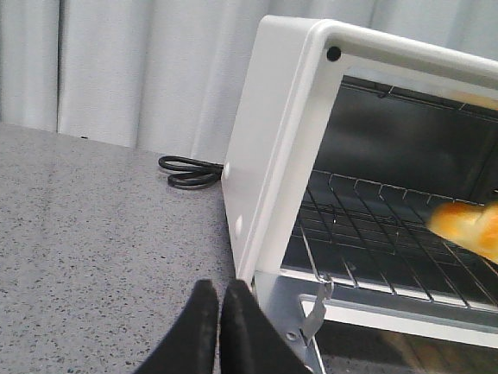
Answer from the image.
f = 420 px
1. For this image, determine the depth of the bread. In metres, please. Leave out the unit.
0.299
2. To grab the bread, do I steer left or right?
right
